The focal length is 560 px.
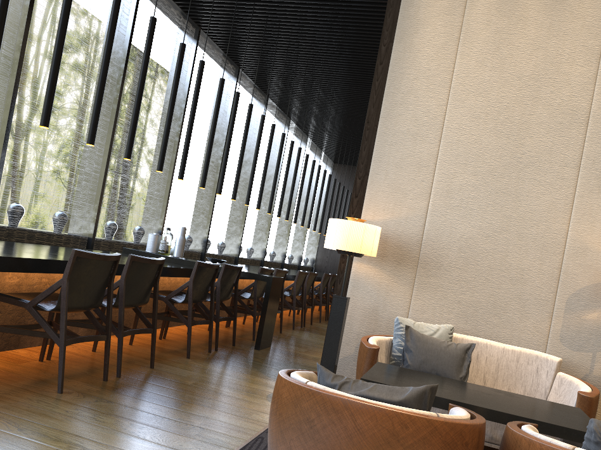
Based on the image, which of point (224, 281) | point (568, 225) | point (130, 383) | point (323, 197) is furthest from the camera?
point (323, 197)

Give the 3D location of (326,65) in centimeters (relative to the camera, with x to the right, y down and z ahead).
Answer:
(40, -242, 868)

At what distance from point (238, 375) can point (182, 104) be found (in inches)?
190

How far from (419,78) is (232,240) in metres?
6.80

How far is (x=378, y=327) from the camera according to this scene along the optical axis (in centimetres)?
414

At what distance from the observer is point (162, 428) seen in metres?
2.88

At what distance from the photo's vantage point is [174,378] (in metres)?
3.94

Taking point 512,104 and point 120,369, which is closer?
point 120,369

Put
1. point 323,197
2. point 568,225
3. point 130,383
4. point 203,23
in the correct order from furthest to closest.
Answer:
point 323,197 > point 203,23 > point 568,225 > point 130,383

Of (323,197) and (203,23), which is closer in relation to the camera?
(203,23)

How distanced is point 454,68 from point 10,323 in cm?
365

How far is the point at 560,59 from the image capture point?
3999 millimetres

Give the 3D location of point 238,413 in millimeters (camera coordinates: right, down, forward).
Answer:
(-379, 1157, 3381)

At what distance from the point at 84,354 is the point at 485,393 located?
2909 mm

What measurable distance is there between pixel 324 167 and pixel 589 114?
13.0 meters

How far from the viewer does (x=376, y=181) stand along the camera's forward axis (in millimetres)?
4259

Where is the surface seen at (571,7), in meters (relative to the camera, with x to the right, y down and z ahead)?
(1.90, -1.52, 4.02)

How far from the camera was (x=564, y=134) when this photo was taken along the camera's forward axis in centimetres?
394

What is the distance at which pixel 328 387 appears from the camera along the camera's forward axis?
1899mm

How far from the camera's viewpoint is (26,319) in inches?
157

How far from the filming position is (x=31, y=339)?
4.07 meters

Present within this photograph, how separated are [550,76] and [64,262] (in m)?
3.60

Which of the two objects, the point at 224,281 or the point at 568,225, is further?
the point at 224,281
